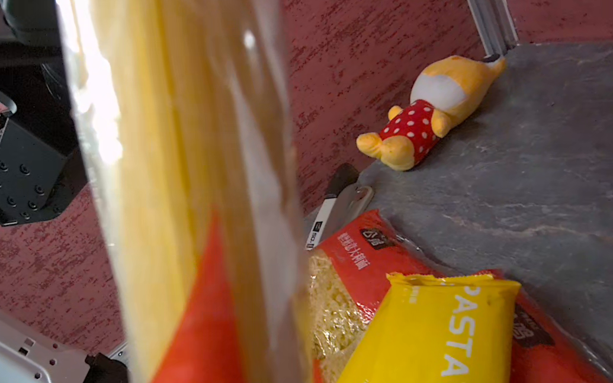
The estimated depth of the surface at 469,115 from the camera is 66.0 cm.
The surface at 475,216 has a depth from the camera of 49.7 cm.
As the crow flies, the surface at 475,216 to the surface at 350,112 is 31.9 cm.
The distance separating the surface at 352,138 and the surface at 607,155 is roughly 37.3 cm.
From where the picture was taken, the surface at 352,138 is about 76.5 cm away.
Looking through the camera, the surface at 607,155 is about 46.9 cm away.
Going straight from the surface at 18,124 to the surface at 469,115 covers 60.7 cm.
